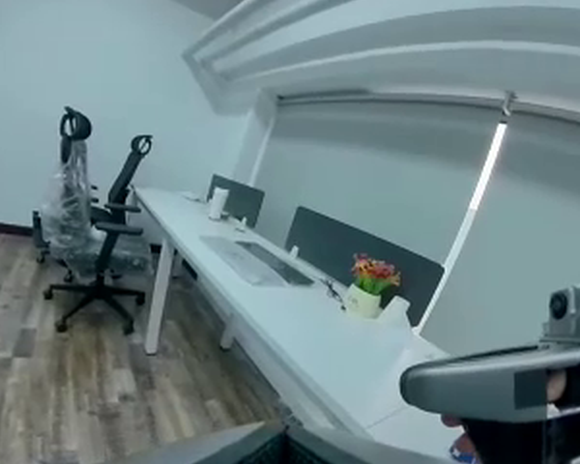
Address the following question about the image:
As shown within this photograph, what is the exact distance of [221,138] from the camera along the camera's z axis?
2731mm

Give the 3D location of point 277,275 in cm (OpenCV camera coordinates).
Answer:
(-4.3, 14.8, 99.2)

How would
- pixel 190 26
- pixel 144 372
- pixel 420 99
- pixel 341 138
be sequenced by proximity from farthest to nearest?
1. pixel 190 26
2. pixel 341 138
3. pixel 420 99
4. pixel 144 372

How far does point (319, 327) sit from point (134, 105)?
271.8cm

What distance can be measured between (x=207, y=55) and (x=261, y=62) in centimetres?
59.7

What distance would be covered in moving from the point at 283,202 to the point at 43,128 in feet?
7.14

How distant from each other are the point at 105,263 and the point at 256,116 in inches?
64.62

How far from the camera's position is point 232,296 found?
744 millimetres

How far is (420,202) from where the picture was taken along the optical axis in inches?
52.74

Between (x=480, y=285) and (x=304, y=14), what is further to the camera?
(x=304, y=14)

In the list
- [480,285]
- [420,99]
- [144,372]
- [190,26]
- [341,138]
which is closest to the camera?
[480,285]

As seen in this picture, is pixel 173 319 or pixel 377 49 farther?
pixel 173 319

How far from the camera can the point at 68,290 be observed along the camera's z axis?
5.046ft

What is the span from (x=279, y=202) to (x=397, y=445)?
191.6 cm

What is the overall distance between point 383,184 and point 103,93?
97.32 inches

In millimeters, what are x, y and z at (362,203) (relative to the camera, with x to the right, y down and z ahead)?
(396, -159, 1601)

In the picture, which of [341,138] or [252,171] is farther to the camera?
[252,171]

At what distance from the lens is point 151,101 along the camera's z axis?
2556 millimetres

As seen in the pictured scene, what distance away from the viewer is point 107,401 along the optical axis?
99.1 centimetres

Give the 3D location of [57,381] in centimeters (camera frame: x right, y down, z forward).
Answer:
(-103.3, 62.0, 96.1)

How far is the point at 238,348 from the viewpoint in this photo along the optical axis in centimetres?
180.4

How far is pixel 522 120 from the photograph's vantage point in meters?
1.04

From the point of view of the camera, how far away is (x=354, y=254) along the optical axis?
3.835 ft
